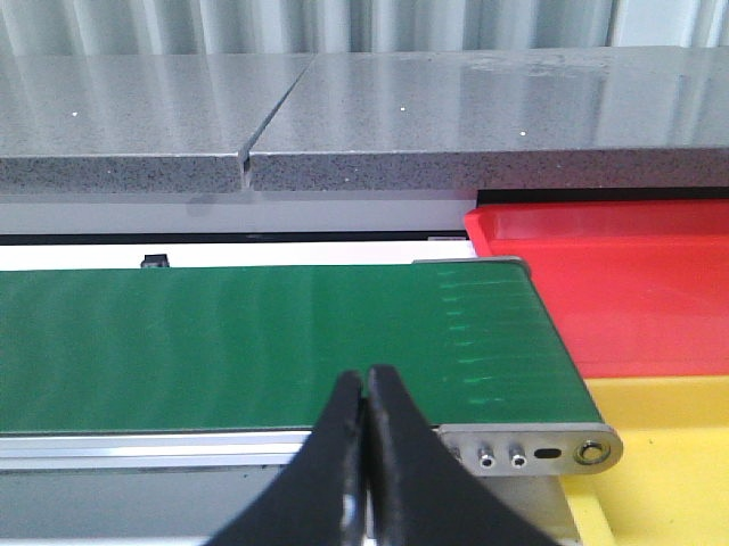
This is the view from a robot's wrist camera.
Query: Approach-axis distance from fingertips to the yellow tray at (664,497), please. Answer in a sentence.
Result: Counting only the direction the gripper points, the yellow tray at (664,497) is ahead of the jaw tips by 13.7 cm.
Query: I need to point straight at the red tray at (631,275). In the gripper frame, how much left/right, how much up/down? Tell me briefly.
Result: You'd move 23.0 cm right and 11.6 cm down.
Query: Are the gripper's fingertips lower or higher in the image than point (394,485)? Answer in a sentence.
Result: In the image, the gripper's fingertips appear higher than point (394,485).
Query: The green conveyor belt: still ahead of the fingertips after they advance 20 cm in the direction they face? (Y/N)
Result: N
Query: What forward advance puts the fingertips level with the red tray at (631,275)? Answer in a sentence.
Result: Ignoring sideways offset, the red tray at (631,275) is ahead of the fingertips along the gripper's axis by 36.1 cm.
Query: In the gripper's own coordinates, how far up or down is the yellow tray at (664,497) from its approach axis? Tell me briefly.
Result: Shift 15.0 cm down.
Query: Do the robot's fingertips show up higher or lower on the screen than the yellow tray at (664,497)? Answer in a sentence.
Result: In the picture, the robot's fingertips appear higher than the yellow tray at (664,497).
